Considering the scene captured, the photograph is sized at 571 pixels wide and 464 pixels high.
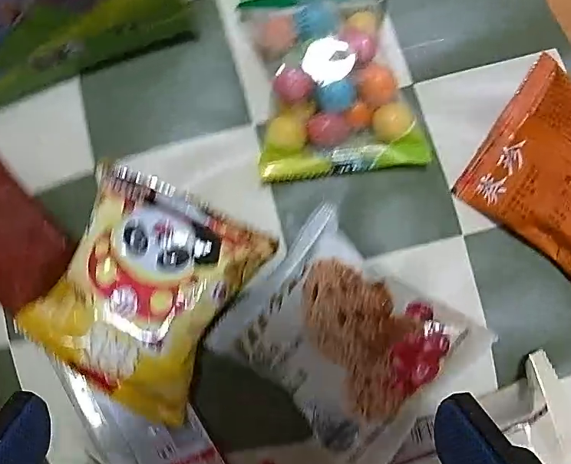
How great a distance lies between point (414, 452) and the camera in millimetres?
179

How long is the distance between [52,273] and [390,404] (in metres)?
0.166

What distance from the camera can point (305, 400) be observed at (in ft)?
0.637

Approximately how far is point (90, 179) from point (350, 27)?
144 millimetres

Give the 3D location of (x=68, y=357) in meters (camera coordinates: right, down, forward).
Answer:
(-0.097, 0.056, 0.194)

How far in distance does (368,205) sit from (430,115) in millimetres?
51

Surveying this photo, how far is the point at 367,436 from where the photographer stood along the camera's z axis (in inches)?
7.21

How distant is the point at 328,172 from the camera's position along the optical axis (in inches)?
8.16

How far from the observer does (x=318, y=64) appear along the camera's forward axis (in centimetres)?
20.9

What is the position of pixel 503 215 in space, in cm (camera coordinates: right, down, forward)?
(9.7, -0.8, 19.5)

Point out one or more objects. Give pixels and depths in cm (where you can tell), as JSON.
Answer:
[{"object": "candy-ball bag", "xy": [333, 82], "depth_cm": 20.6}, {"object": "yellow panda bag", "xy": [152, 294], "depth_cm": 19.6}, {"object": "cookie packet", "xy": [360, 346]}]

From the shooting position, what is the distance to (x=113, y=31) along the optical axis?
0.192 m

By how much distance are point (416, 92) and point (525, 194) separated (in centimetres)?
6.7

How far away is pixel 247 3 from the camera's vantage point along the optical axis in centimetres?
21.9

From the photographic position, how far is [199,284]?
19.8 cm
